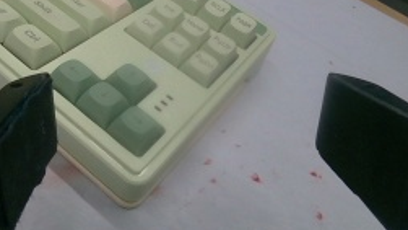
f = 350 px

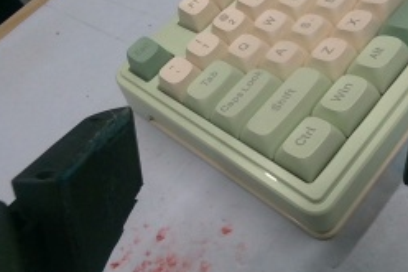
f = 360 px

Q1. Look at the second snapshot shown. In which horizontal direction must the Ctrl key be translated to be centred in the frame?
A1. left

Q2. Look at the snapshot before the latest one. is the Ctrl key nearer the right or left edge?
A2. left

